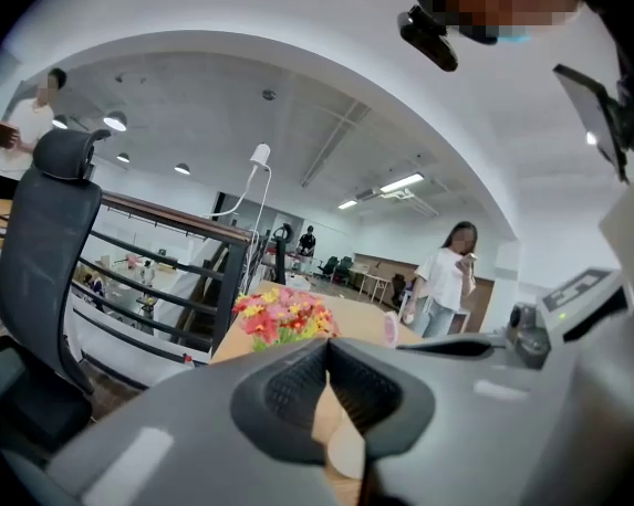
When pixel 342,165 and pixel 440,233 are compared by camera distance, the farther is pixel 342,165.
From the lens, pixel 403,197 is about 3.25m away.
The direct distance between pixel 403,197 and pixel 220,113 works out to 4.29m.
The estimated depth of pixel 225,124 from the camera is 2.98m.
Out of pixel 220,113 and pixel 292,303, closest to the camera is pixel 292,303.
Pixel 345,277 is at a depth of 5.31m.
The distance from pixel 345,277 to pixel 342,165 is 3.36m.
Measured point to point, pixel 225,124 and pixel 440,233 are 5.62m apart.
